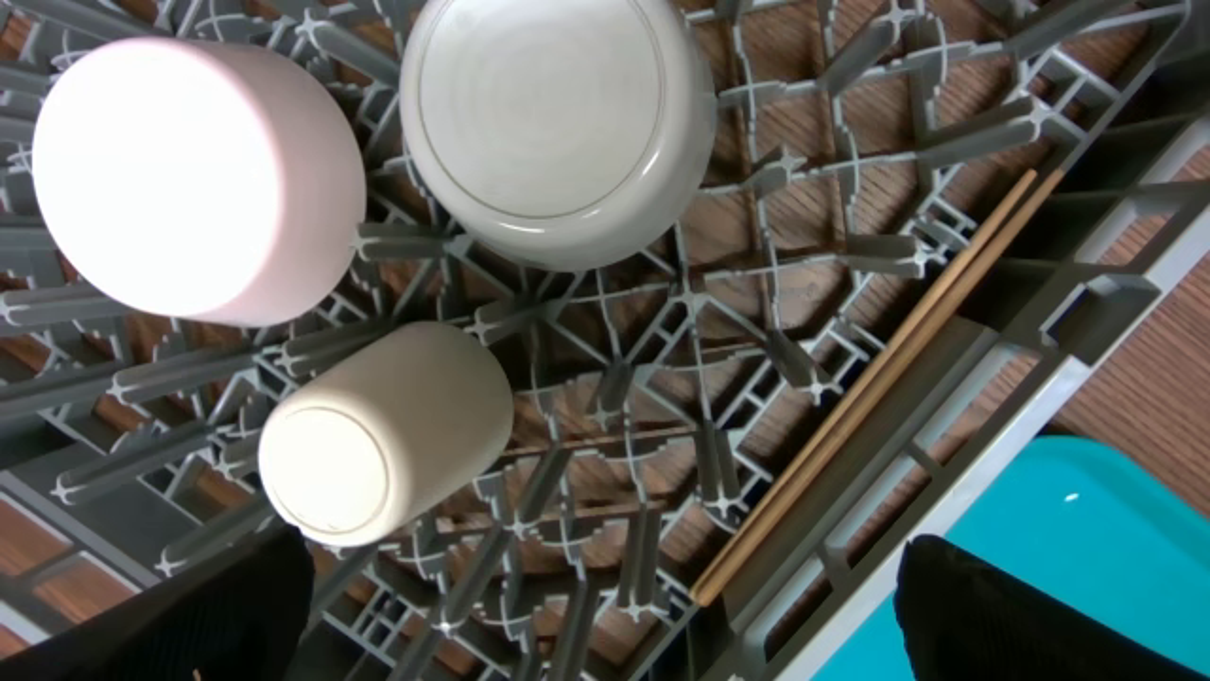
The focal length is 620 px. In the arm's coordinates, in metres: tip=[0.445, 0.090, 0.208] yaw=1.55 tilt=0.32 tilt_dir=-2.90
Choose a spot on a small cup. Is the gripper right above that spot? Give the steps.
Small cup: pixel (199, 176)
Spot straight below the gripper: (641, 354)
Offset right in the picture ≈ -0.157 m
Offset up in the picture ≈ 0.073 m
Picture right, in the arm's axes = (cos(yaw), sin(yaw)) = (cos(1.55), sin(1.55)) = (0.021, 1.000)
Picture up, in the arm's axes = (-sin(yaw), cos(yaw)) = (-1.000, 0.021)
Move = offset right * picture right + offset up * picture up = -0.157 * (0.021, 1.000) + 0.073 * (-1.000, 0.021) = (-0.076, -0.155) m
New position = tip + move = (0.445, 0.090) + (-0.076, -0.155) = (0.369, -0.065) m
Length of the move = sqrt((-0.076)^2 + (-0.155)^2) = 0.173 m
Lined up (within 0.02 m)? 0.173 >= 0.02, so no
